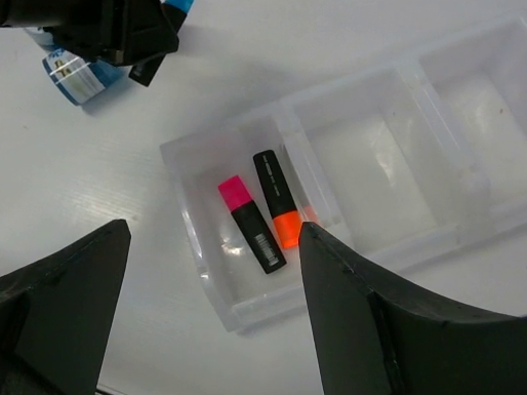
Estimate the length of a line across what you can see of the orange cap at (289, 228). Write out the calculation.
Physical size ~ 3.2 cm
Opposite edges: (285, 214), (295, 245)
Size in pixels = sqrt((295 - 285)**2 + (245 - 214)**2) = 33 px
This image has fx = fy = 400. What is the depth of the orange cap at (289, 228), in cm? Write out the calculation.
Depth = focal length * physical size / size in pixels = 400 * 3.2 / 33 = 38.8 cm
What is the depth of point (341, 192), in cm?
41.8
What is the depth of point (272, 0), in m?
0.497
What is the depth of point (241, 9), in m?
0.500
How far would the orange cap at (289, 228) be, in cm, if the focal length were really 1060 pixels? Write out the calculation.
Depth = focal length * physical size / size in pixels = 1060 * 3.2 / 33 = 102.8 cm
